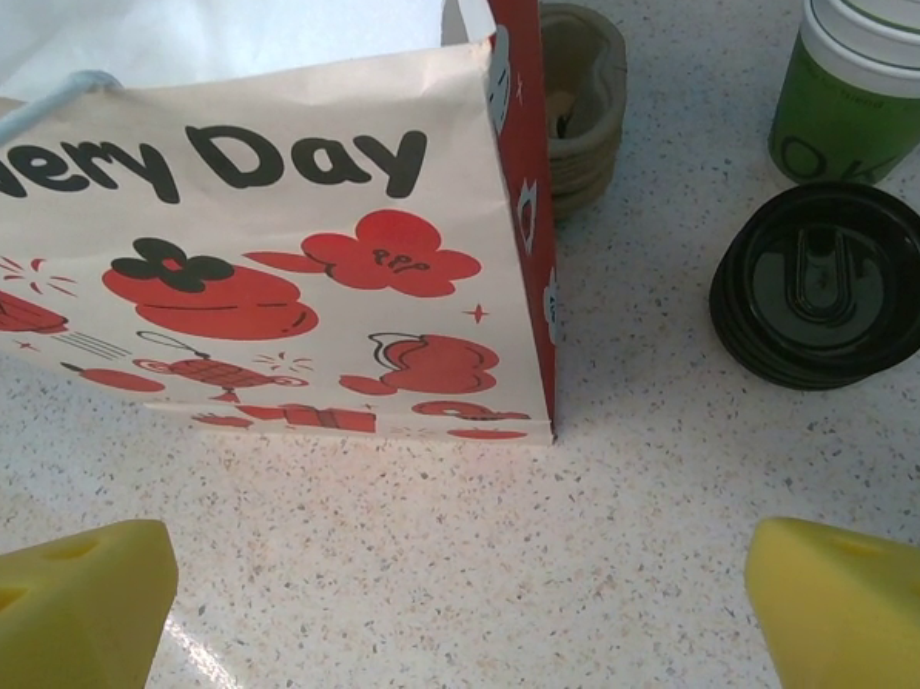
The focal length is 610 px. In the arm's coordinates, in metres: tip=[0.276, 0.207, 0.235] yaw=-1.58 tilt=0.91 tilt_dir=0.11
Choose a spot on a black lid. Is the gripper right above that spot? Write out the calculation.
Black lid: pixel (825, 292)
Going straight down, the gripper lands at: (531, 590)
Error right in the picture ~ 0.149 m
Error up in the picture ~ 0.125 m
Picture right, in the arm's axes = (cos(yaw), sin(yaw)) = (cos(-1.58), sin(-1.58)) = (-0.009, -1.000)
Picture up, in the arm's axes = (-sin(yaw), cos(yaw)) = (1.000, -0.009)
Move = error right * picture right + error up * picture up = 0.149 * (-0.009, -1.000) + 0.125 * (1.000, -0.009) = (0.124, -0.150) m
Target = tip + move = (0.276, 0.207) + (0.124, -0.150) = (0.400, 0.057) m
Length of the move = sqrt(0.124**2 + (-0.150)**2) = 0.195 m
Lined up (within 0.02 m)? 0.195 >= 0.02, so no
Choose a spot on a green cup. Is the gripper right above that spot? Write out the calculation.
Green cup: pixel (852, 114)
Going straight down, the gripper lands at: (531, 590)
Error right in the picture ~ 0.166 m
Error up in the picture ~ 0.198 m
Picture right, in the arm's axes = (cos(yaw), sin(yaw)) = (cos(-1.58), sin(-1.58)) = (-0.009, -1.000)
Picture up, in the arm's axes = (-sin(yaw), cos(yaw)) = (1.000, -0.009)
Move = error right * picture right + error up * picture up = 0.166 * (-0.009, -1.000) + 0.198 * (1.000, -0.009) = (0.197, -0.168) m
Target = tip + move = (0.276, 0.207) + (0.197, -0.168) = (0.473, 0.039) m
Length of the move = sqrt(0.197**2 + (-0.168)**2) = 0.259 m
Lined up (within 0.02 m)? 0.259 >= 0.02, so no
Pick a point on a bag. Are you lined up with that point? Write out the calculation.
Bag: pixel (308, 248)
Going straight down, the gripper lands at: (531, 590)
Error right in the picture ~ -0.035 m
Error up in the picture ~ 0.066 m
Picture right, in the arm's axes = (cos(yaw), sin(yaw)) = (cos(-1.58), sin(-1.58)) = (-0.009, -1.000)
Picture up, in the arm's axes = (-sin(yaw), cos(yaw)) = (1.000, -0.009)
Move = error right * picture right + error up * picture up = -0.035 * (-0.009, -1.000) + 0.066 * (1.000, -0.009) = (0.066, 0.034) m
Target = tip + move = (0.276, 0.207) + (0.066, 0.034) = (0.342, 0.241) m
Length of the move = sqrt(0.066**2 + 0.034**2) = 0.074 m
Lined up (within 0.02 m)? 0.074 >= 0.02, so no
